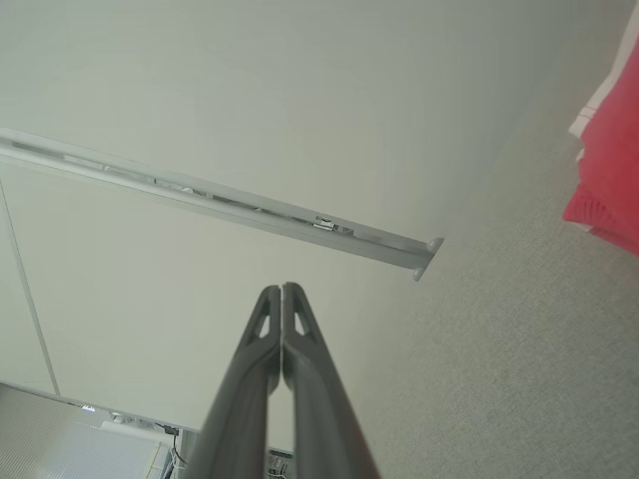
Q1. depth from camera for the point at (546,460)
1. 0.36 m
2. 0.59 m
3. 0.22 m
A1. 3

Q2. depth from camera for the point at (466,406)
1. 0.46 m
2. 0.32 m
A2. 2

Q3. depth from camera for the point at (590,335)
1. 0.03 m
2. 0.12 m
3. 0.06 m
4. 0.23 m
A3. 4

Q4. depth from camera for the point at (622,345)
1. 0.12 m
2. 0.04 m
3. 0.07 m
4. 0.21 m
A4. 4

Q5. depth from camera for the point at (562,193)
1. 0.30 m
2. 0.16 m
A5. 1

